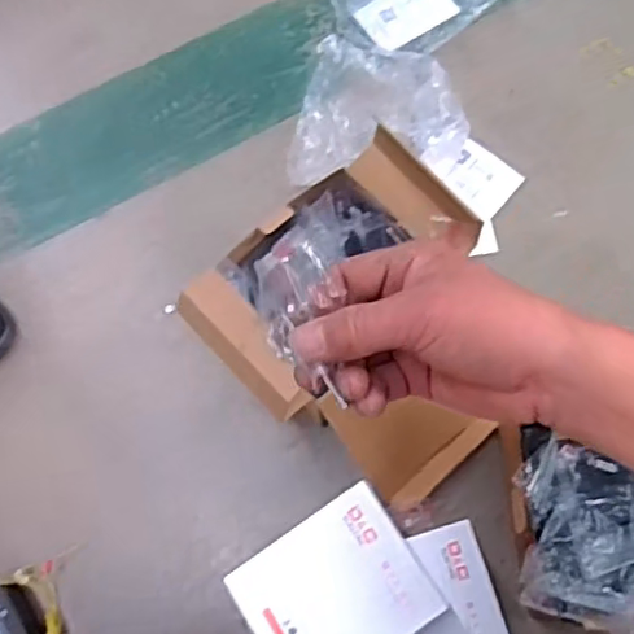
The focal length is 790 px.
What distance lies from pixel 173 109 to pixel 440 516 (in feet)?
1.74

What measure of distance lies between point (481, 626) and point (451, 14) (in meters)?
0.64

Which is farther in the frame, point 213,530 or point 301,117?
point 301,117

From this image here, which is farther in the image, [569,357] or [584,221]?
[584,221]

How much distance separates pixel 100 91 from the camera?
890 millimetres

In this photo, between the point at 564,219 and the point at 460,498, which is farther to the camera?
the point at 564,219

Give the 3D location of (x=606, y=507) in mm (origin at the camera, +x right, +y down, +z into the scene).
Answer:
(228, 150, 621)

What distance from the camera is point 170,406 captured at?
796 millimetres

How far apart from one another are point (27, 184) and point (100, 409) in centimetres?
26.7

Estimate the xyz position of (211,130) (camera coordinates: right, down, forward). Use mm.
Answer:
(-119, -212, 886)

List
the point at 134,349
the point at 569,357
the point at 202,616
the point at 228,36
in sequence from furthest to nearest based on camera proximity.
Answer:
the point at 228,36, the point at 134,349, the point at 202,616, the point at 569,357

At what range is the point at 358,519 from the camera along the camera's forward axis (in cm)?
61.9

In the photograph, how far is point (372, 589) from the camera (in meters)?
0.60

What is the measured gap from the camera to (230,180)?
84.4 centimetres

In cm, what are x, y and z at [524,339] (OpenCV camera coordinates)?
(9.5, 1.0, 35.7)

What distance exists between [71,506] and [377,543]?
323 mm

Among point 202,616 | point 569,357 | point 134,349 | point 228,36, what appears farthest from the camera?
point 228,36

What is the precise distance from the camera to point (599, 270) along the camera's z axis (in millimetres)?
828

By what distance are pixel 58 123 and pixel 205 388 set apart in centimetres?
34.4

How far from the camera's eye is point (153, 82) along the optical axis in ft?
2.95

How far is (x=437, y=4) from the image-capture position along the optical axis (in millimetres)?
885

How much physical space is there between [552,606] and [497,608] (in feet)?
0.17

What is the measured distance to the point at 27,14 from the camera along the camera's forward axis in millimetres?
963
